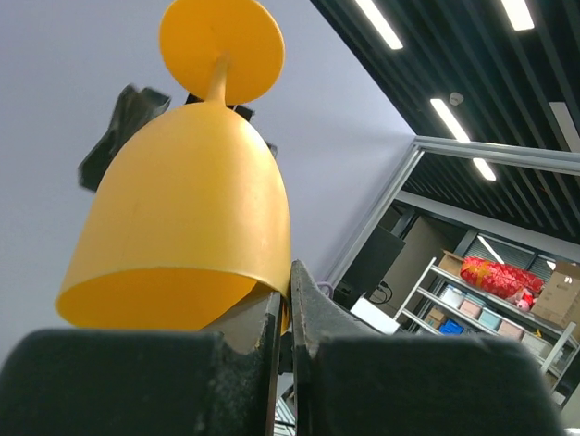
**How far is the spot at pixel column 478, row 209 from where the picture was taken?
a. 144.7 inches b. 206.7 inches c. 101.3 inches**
a

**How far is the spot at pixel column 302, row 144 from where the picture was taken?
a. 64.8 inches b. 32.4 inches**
b

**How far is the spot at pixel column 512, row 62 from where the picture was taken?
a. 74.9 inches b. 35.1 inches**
a

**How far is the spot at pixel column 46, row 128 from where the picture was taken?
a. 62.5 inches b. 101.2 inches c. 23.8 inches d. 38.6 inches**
c

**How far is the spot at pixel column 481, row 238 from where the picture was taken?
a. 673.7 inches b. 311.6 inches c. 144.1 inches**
c

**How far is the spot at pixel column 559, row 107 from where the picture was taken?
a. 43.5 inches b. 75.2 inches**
b

